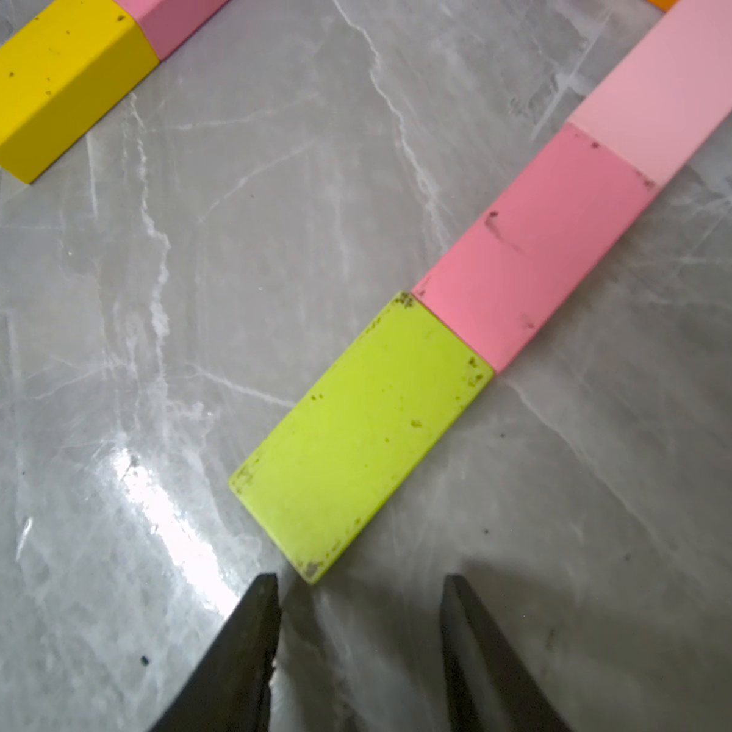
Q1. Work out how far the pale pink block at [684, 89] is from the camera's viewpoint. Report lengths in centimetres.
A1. ~10.6 cm

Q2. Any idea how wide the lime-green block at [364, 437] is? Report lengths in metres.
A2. ~0.029 m

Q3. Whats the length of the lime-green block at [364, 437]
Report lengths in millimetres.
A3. ~60 mm

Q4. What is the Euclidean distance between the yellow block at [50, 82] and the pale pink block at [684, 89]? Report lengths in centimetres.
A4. ~18.2 cm

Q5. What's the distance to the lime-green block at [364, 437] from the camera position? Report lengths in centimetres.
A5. ~9.5 cm

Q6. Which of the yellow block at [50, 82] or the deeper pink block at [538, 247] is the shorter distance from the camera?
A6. the deeper pink block

